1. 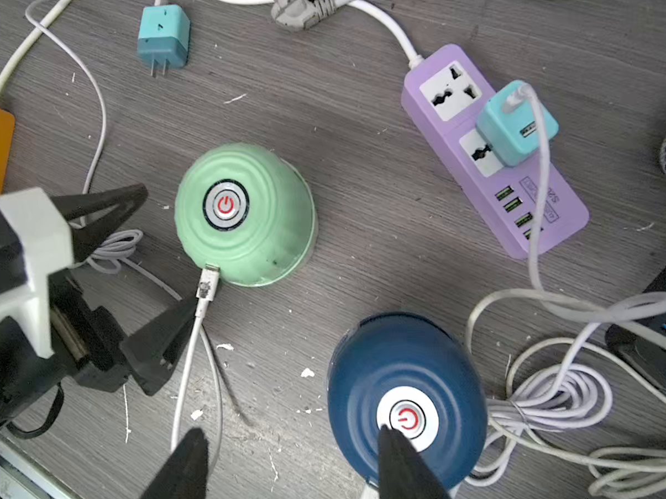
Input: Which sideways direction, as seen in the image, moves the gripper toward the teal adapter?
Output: right
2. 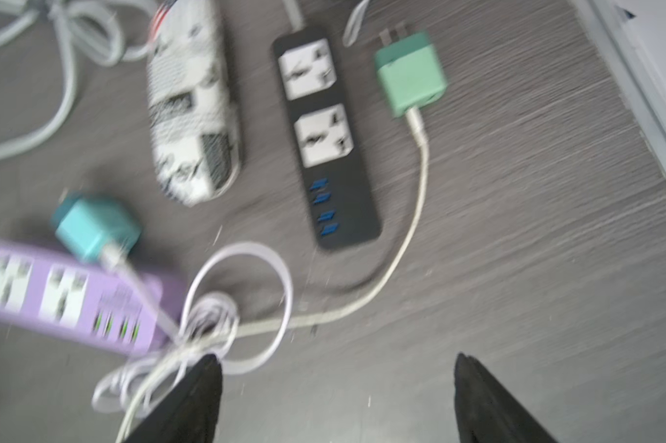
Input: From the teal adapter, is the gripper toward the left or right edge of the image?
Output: right
